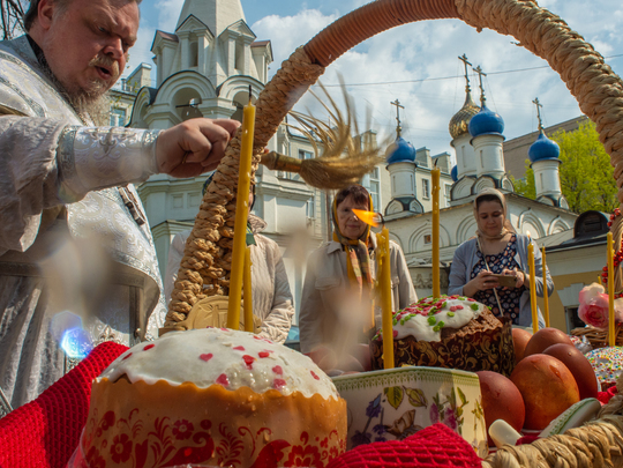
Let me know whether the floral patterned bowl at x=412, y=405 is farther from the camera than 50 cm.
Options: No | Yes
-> No
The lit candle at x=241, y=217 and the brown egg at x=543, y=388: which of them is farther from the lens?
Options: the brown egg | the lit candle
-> the brown egg
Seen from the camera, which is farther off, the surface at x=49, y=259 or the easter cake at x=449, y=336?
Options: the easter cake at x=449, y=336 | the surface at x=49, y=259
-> the surface at x=49, y=259
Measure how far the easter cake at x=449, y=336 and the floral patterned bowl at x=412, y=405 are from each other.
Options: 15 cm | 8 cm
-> 15 cm
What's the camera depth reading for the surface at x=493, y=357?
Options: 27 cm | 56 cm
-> 56 cm
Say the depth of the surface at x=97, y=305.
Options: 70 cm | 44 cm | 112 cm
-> 70 cm
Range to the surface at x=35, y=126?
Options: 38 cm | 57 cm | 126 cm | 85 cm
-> 57 cm
